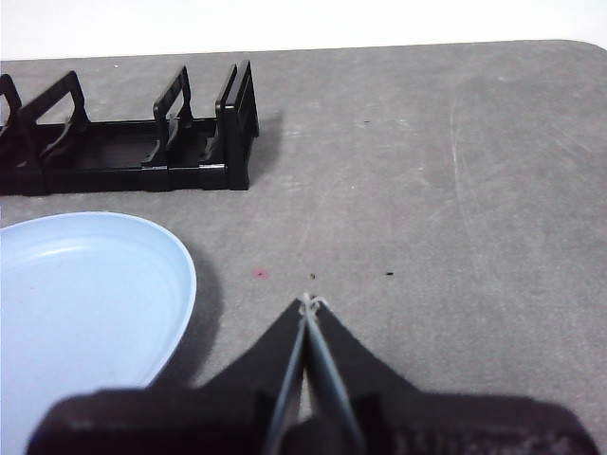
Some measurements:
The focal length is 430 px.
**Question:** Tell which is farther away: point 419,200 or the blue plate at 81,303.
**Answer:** point 419,200

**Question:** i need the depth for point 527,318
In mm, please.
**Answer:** 259 mm

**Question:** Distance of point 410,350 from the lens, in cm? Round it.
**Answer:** 24 cm

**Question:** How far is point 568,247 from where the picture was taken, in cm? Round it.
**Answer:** 31 cm

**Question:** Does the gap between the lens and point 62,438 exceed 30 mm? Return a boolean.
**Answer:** true

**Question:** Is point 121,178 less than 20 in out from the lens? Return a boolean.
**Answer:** true

